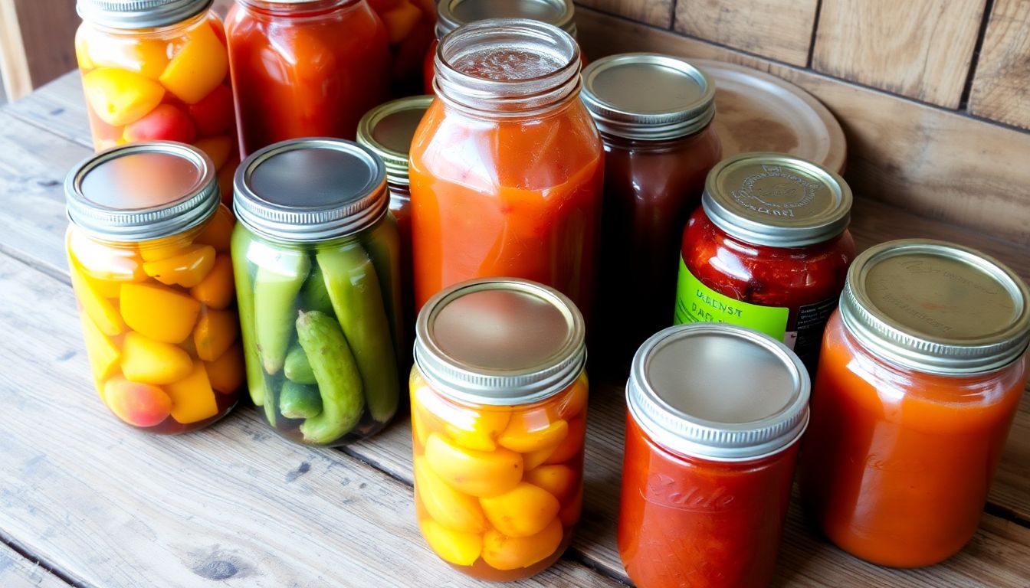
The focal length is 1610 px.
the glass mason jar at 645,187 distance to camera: 91.1 cm
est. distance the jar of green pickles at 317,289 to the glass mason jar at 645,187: 19.5 cm
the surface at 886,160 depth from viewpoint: 108.5 cm
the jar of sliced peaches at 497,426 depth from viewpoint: 78.7 cm
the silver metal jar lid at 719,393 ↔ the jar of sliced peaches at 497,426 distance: 10.9 cm
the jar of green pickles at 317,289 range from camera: 86.0 cm
